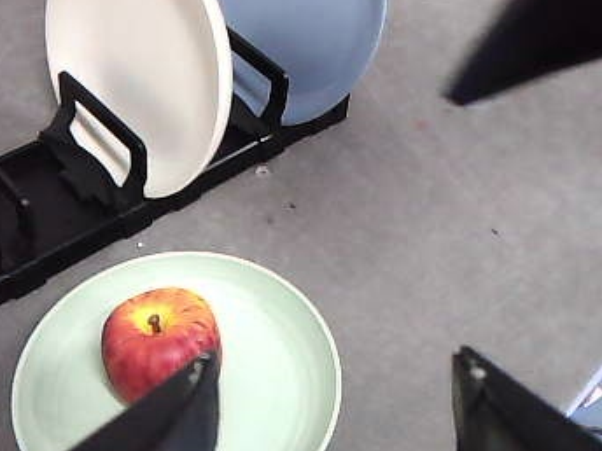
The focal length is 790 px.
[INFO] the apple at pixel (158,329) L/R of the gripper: left
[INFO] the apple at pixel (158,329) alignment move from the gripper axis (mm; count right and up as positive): (-104, -153)
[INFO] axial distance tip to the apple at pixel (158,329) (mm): 297
